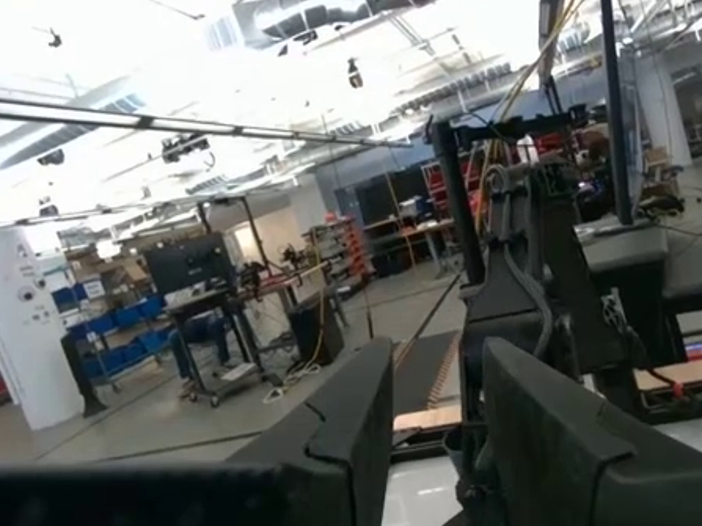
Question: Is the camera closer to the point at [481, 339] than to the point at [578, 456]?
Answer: No.

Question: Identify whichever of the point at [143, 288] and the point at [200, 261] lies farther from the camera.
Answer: The point at [143, 288] sits farther back.

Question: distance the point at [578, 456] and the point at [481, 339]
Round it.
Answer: About 0.3 m, straight-line.

